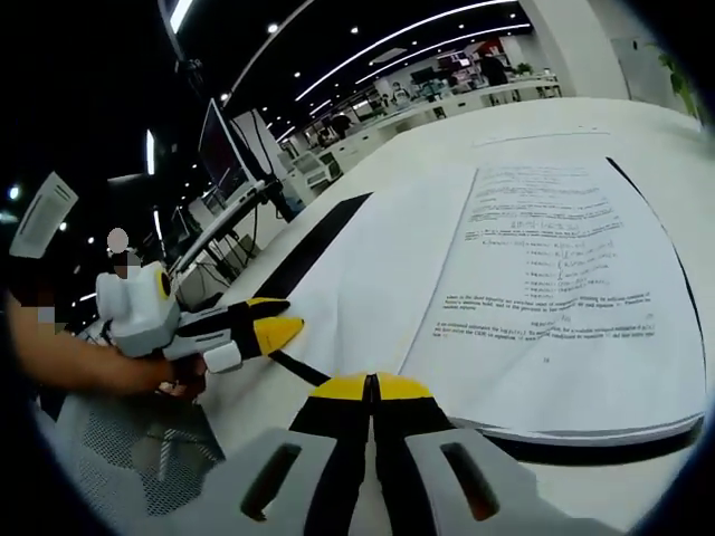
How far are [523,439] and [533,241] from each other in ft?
0.406

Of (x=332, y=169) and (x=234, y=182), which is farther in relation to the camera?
(x=332, y=169)

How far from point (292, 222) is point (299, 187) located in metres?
3.083

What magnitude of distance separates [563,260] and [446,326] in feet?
0.283

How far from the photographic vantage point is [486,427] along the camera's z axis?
74 millimetres

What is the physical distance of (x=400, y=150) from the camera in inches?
24.41

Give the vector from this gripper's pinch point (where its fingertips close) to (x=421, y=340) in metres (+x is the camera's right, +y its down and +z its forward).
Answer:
(0.027, -0.024, 0.002)

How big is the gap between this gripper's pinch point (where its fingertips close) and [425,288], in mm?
70

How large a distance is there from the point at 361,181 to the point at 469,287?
457mm

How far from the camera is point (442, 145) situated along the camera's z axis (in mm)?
460

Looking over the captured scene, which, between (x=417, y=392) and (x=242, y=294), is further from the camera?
(x=242, y=294)

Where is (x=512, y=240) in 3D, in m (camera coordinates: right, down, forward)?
(0.103, -0.023, 0.144)

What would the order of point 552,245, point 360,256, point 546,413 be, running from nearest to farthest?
1. point 546,413
2. point 552,245
3. point 360,256

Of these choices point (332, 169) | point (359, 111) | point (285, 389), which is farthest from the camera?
point (359, 111)

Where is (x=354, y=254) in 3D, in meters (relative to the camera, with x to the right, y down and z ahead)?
(-0.013, -0.021, 0.256)

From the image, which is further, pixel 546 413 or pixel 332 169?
pixel 332 169

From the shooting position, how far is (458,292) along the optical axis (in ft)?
0.456

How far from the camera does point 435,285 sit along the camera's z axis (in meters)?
0.155

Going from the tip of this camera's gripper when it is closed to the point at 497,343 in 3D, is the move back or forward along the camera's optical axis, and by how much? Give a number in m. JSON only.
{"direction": "back", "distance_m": 0.025}

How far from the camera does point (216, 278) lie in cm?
151.9

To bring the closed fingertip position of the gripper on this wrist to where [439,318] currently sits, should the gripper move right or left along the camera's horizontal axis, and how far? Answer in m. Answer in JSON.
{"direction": "right", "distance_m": 0.038}

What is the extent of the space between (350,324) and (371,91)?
6428 millimetres

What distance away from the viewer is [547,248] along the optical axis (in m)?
0.120

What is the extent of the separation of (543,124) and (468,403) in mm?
543

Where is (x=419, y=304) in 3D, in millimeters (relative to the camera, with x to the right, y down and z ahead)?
(34, 20, 150)

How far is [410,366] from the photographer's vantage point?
4.65 inches

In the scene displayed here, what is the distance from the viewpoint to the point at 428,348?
121mm
